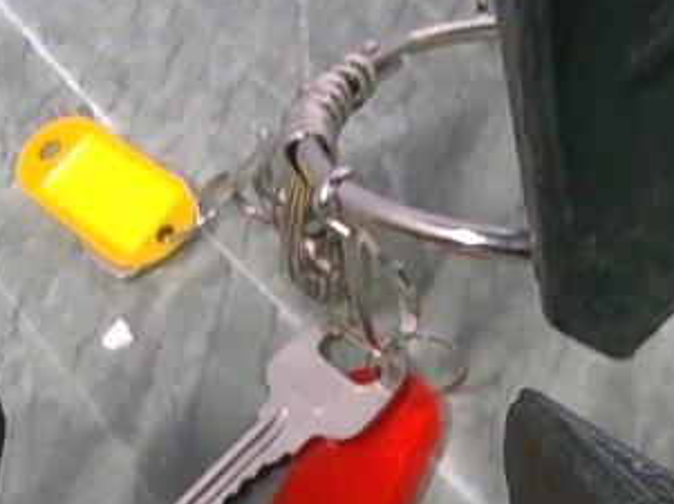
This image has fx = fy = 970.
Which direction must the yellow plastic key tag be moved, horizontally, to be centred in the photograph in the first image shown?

right

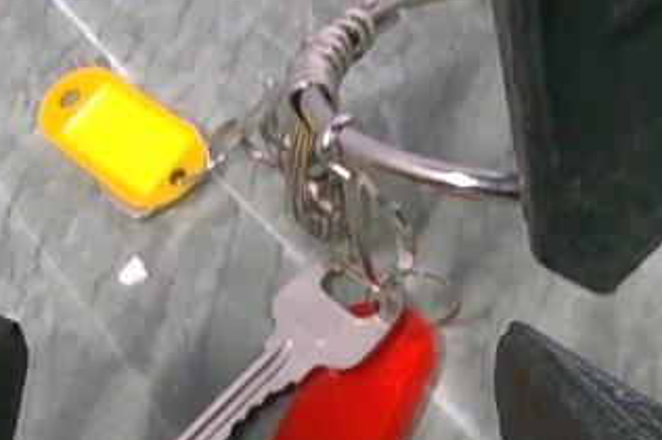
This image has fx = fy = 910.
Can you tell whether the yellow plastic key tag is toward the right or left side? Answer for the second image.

left

